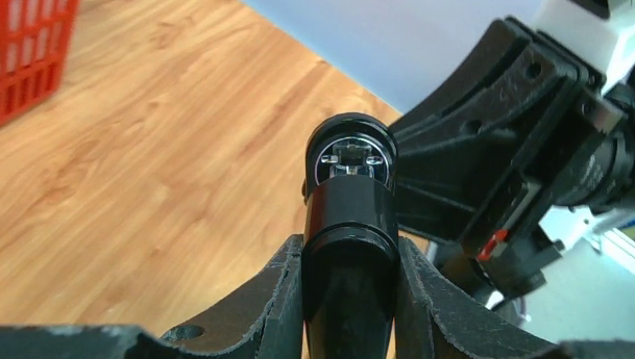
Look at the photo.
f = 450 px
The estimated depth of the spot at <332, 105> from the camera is 655 millimetres.
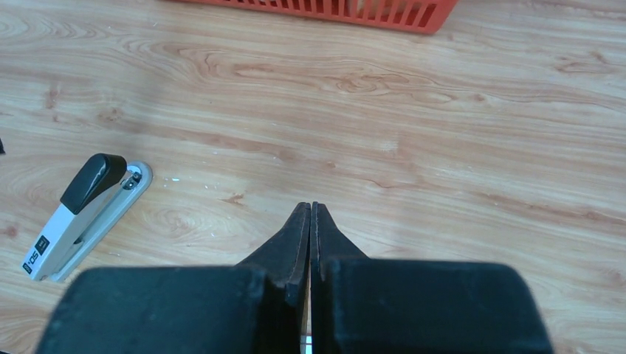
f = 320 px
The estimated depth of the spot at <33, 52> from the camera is 421 millimetres.
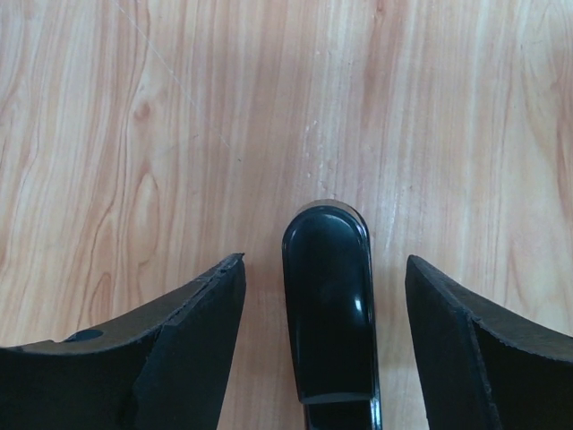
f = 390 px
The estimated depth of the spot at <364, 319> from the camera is 119 millimetres.
